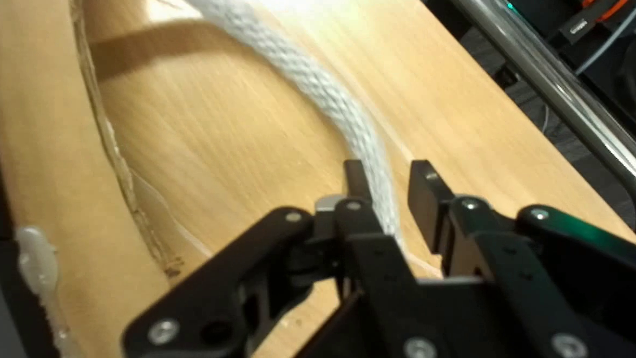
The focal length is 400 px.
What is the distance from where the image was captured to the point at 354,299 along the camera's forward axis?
8.9cm

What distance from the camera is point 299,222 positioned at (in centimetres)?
11.7

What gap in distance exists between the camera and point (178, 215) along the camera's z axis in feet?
0.725

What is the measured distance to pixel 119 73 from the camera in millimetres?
230

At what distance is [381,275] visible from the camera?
0.288 ft

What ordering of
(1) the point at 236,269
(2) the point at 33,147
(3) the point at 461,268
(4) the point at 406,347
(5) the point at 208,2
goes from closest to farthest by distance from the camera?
(4) the point at 406,347
(1) the point at 236,269
(3) the point at 461,268
(2) the point at 33,147
(5) the point at 208,2

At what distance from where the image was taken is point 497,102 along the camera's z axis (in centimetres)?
24.6

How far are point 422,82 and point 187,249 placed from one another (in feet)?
0.552

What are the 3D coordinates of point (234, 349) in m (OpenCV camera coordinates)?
(-0.018, 0.036, 0.084)

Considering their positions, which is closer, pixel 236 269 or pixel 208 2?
pixel 236 269

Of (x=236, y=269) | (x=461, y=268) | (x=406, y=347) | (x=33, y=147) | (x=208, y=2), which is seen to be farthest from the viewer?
(x=208, y=2)

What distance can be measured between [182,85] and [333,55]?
9.1 cm

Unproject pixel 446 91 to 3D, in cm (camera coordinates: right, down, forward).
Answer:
(7.9, -5.4, 24.2)

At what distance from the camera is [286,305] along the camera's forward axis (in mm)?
117

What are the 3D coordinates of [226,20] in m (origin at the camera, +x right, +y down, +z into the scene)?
(-0.051, -0.089, 0.223)

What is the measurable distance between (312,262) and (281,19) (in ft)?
0.575

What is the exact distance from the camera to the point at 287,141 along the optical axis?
0.757 feet

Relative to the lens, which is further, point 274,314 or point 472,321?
point 274,314

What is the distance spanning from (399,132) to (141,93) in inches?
6.00

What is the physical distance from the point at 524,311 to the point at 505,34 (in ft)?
0.858

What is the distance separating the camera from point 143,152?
0.738 ft

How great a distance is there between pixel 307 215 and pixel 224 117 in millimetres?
130

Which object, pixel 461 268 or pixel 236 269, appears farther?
pixel 461 268
